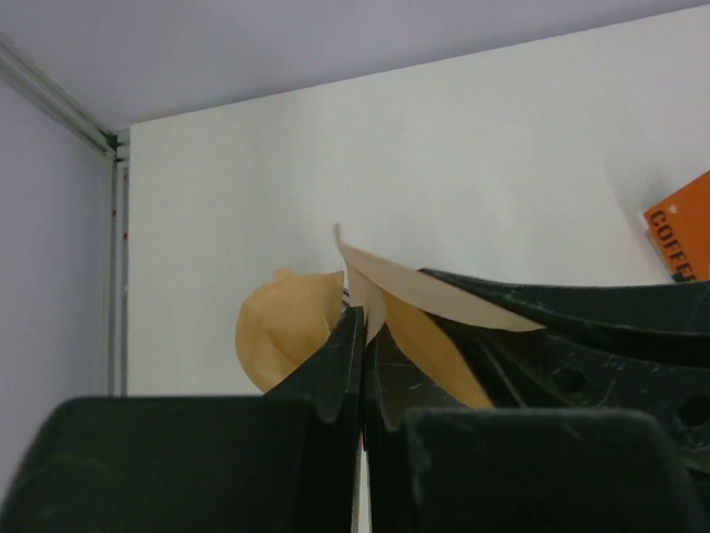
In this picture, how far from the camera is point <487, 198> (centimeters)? 59.5 centimeters
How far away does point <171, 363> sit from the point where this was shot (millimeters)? 577 millimeters
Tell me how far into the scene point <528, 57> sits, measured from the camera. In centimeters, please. 65.4 centimeters
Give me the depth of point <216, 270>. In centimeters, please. 60.9 centimeters
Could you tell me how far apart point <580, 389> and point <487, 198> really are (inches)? 20.0 inches
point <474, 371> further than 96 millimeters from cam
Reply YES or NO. YES
